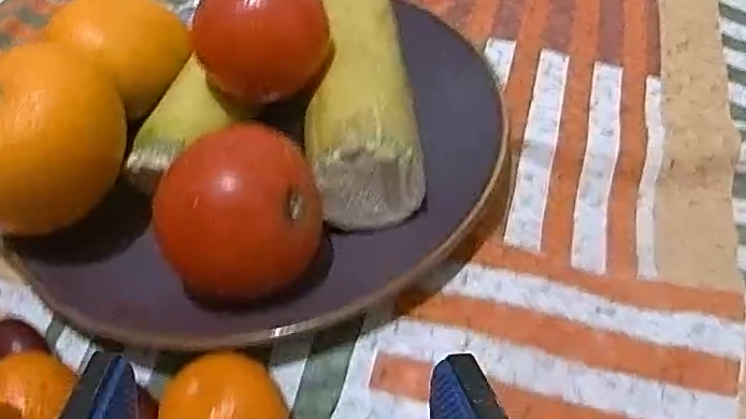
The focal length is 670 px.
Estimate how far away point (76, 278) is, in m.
0.216
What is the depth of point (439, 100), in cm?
23.9
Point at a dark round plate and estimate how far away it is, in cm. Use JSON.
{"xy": [103, 275], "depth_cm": 22.0}
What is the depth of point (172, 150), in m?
0.217
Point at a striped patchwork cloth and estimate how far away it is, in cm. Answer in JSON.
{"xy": [736, 275], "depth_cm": 18.7}
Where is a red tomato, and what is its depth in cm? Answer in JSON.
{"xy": [241, 202], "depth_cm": 17.8}
